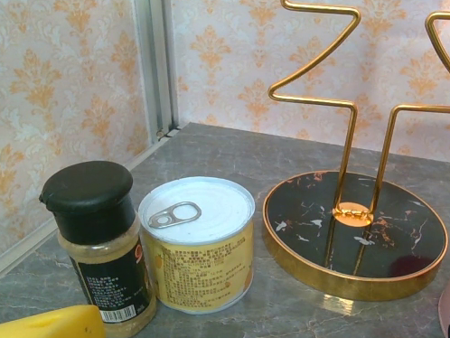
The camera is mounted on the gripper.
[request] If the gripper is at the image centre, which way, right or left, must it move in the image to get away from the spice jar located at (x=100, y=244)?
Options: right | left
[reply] right
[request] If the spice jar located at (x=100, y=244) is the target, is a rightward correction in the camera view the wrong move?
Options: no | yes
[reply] yes
